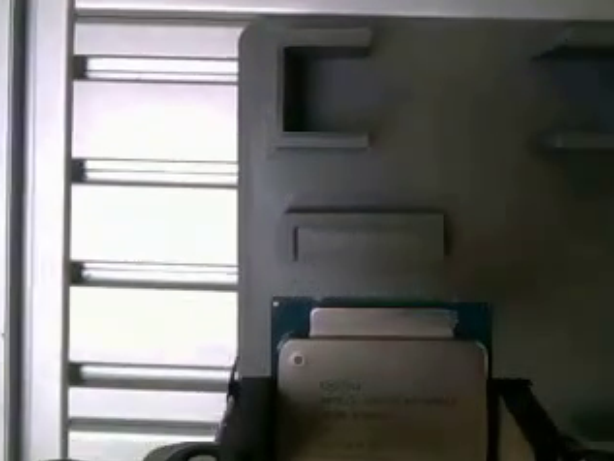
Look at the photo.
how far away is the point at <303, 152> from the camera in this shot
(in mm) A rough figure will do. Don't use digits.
two hundred eighty-three millimetres
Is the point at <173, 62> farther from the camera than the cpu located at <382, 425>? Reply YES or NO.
YES
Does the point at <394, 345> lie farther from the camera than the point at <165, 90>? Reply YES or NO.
NO
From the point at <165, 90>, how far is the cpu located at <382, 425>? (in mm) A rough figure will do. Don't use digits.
one hundred seventy-six millimetres
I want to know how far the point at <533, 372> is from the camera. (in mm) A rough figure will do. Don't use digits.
two hundred ninety-one millimetres
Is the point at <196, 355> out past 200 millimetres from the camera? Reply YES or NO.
YES
